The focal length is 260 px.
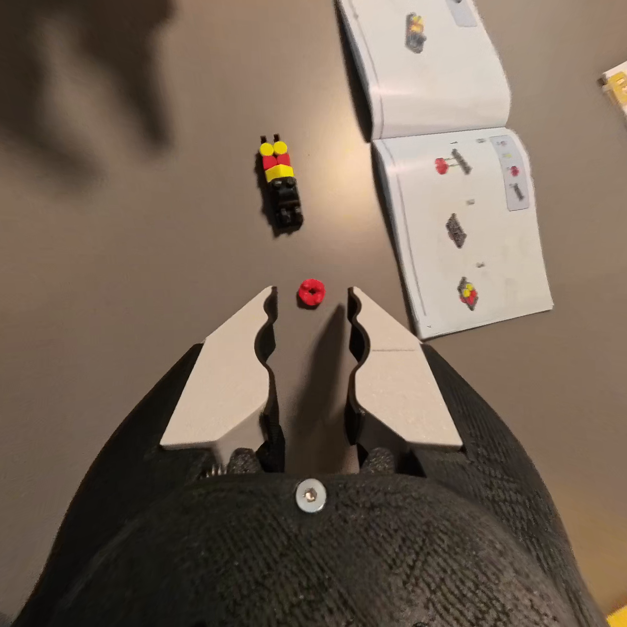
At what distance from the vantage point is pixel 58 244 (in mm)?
142

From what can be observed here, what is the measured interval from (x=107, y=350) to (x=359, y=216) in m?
0.165

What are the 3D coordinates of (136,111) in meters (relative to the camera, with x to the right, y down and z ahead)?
(-0.104, -0.119, 0.155)

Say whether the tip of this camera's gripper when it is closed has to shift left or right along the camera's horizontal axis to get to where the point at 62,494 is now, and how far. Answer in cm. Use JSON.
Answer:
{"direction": "left", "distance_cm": 12.4}

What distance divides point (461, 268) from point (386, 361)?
4.79 inches

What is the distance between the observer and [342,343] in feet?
0.524

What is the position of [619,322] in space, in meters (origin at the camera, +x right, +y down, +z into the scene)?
(0.223, 0.007, 0.191)

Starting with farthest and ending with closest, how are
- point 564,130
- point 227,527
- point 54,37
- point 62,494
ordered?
1. point 564,130
2. point 54,37
3. point 62,494
4. point 227,527

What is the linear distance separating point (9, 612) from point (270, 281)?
0.652 feet

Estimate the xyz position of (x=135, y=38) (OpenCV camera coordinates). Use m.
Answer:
(-0.107, -0.166, 0.159)

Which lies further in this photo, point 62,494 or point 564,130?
point 564,130

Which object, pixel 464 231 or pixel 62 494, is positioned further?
pixel 464 231

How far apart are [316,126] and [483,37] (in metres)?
0.143

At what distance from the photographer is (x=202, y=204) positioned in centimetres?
15.5

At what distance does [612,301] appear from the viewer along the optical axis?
192 mm

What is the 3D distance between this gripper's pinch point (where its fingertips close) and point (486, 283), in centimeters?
11.8

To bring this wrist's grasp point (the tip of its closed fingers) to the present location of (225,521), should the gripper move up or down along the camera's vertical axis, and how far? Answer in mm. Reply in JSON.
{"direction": "down", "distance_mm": 51}

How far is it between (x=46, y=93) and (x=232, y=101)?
10.2cm

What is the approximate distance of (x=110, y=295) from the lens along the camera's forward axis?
0.469 ft

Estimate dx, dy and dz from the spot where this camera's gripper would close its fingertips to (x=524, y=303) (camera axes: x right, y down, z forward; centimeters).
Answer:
(14.4, 0.7, 2.6)

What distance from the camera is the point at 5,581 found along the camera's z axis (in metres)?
0.123

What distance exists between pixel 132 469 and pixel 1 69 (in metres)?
0.233

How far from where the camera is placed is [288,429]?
0.492 feet

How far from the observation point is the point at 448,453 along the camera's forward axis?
0.061 metres

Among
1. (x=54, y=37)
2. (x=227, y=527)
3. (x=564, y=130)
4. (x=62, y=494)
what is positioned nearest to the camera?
(x=227, y=527)

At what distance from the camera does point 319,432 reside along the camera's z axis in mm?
152
